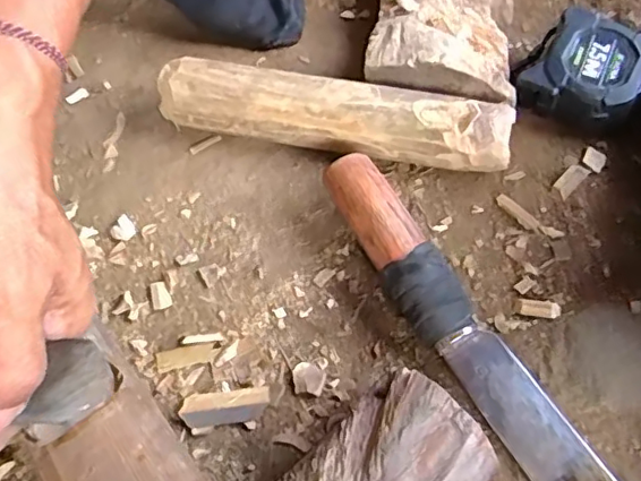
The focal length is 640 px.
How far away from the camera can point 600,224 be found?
0.423 meters

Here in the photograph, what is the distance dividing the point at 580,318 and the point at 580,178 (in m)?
0.117

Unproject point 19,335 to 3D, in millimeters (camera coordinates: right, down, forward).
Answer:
(-95, 31, 213)

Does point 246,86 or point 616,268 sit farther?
point 246,86

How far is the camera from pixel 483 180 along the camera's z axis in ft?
1.456

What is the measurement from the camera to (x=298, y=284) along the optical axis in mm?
417

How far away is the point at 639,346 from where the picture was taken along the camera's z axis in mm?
343

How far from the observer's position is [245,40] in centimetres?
55.0

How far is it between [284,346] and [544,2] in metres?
0.378

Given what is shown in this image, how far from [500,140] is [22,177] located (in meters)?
0.298

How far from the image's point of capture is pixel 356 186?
401mm

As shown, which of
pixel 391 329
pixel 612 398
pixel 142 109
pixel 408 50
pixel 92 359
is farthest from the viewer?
pixel 142 109

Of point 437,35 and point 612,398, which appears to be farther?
point 437,35

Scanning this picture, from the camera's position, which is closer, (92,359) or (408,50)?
(92,359)

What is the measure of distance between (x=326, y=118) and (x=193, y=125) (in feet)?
0.330

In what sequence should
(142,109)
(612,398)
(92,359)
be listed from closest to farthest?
(92,359)
(612,398)
(142,109)

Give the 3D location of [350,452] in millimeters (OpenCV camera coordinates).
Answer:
(15, 102, 304)

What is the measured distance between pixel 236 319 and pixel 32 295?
202 millimetres

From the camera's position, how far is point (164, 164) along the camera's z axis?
1.586ft

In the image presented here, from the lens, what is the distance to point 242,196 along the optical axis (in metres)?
0.459

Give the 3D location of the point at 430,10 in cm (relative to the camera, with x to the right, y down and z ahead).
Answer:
(8.6, -17.6, 49.3)

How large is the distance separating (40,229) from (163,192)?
0.832 feet

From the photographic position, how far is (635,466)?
0.328 metres
